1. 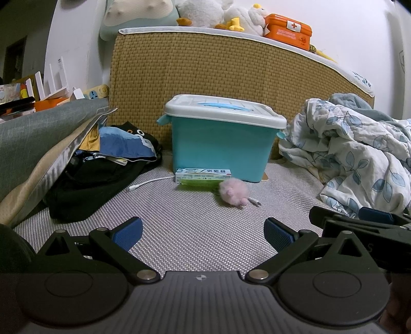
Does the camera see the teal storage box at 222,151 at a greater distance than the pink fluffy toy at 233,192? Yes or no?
yes
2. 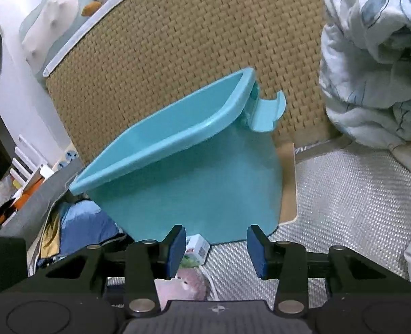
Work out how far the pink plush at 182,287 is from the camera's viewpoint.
8.7 inches
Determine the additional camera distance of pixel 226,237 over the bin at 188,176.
1.8 inches
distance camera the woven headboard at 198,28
15.8 inches
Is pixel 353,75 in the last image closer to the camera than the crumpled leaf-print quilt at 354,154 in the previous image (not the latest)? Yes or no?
yes
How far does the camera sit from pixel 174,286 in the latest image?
8.6 inches
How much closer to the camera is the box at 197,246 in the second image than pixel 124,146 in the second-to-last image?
6.0 inches
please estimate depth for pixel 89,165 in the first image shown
13.7 inches
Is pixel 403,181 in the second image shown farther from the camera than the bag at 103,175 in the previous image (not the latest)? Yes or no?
no
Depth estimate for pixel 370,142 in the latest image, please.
9.8 inches
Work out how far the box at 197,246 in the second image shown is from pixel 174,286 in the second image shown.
2.7 inches
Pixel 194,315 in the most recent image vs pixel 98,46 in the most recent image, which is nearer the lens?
pixel 194,315 in the most recent image
